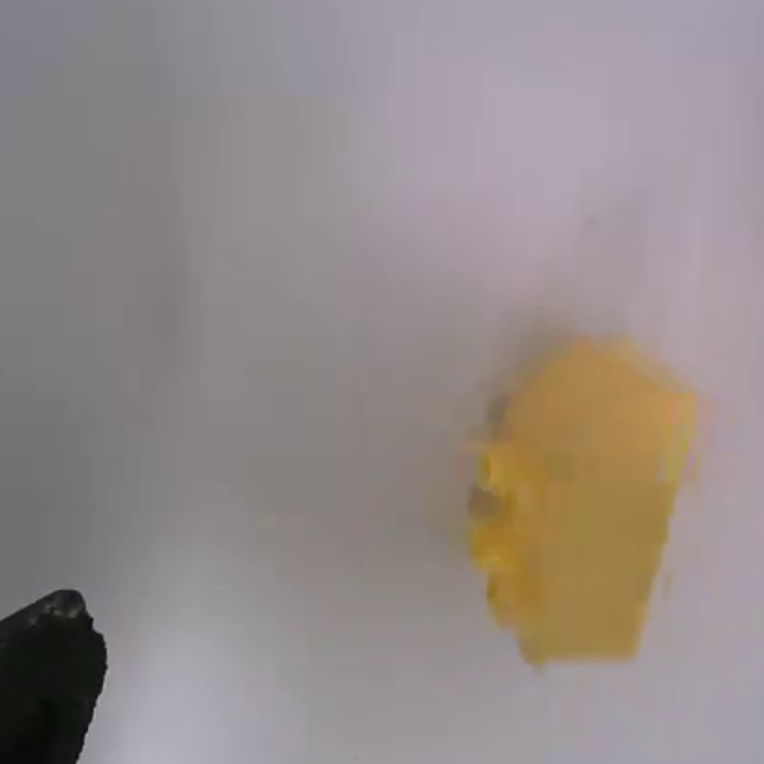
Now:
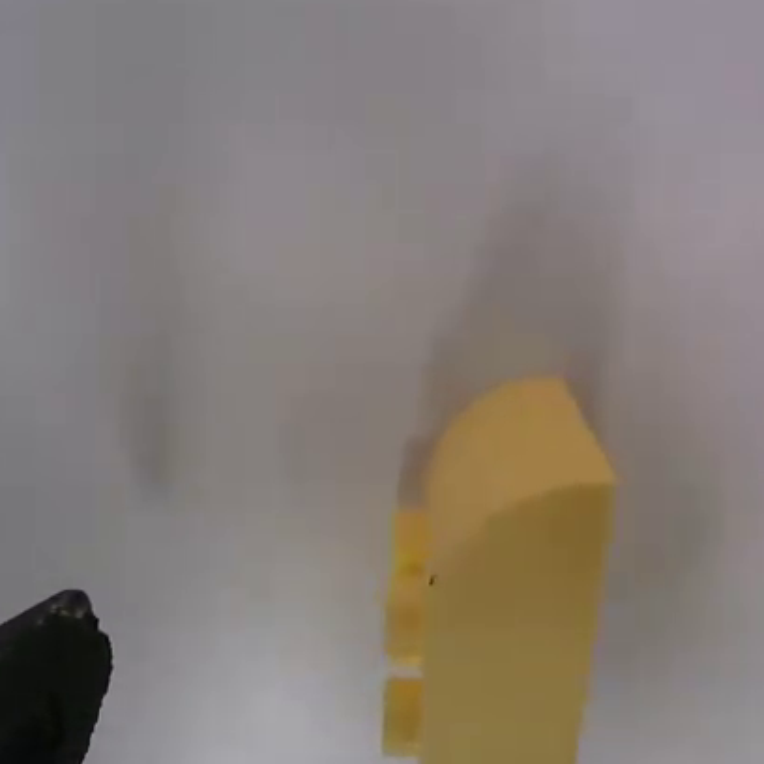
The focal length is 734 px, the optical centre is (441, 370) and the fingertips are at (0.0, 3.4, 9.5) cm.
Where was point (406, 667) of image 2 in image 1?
[501, 566]
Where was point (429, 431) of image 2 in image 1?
[507, 387]
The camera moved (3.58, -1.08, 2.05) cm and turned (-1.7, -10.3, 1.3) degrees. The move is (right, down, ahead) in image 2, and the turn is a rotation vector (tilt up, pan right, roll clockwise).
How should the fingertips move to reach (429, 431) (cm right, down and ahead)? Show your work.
Match in image 1: (507, 387)
Lens distortion: small
Without the rotation = (507, 387) rotated by (1.7, 10.3, -1.3) degrees = (644, 362)
Shift in x = 644 - 429 = 215 px
Pixels from centre = 644 - 441 = 203 px
Depth = (focal length · move right - pixels from centre · move ahead) / shift = (734 · 3.58 - 203 · 2.05) / 215 = (2627.72 - 416.15) / 215 = 2211.57 / 215 = 10.3 cm
Right of the camera = (x - centre x) · depth / focal length = (429 - 441) · 10.3 / 734 = -0.2 cm
Down from the camera = (y - centre y) · depth / focal length = (431 - 370) · 10.3 / 734 = 0.9 cm
Offset = (right, down, depth) - fingertips = (-0.2, 0.9, 10.3) - (0.0, 3.4, 9.5) = (-0.2, -2.5, 0.8) cm
If I closed now, would that point be between the fingertips? no
